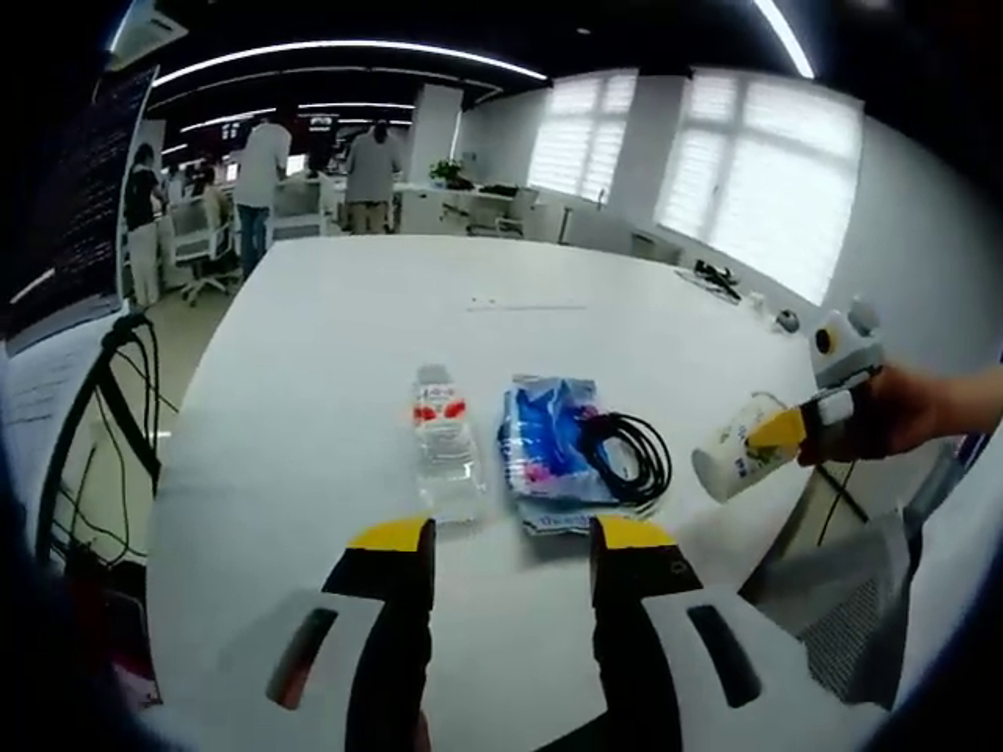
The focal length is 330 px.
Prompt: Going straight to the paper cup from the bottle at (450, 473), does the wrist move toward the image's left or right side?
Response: right

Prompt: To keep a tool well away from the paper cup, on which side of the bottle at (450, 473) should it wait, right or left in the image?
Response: left

